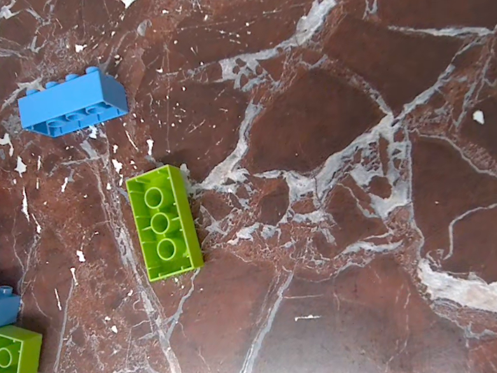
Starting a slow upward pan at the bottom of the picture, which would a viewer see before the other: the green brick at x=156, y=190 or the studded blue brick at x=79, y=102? the green brick
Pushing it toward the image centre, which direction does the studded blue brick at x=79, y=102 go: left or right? right
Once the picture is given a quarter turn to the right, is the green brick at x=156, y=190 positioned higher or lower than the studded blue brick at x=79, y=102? lower
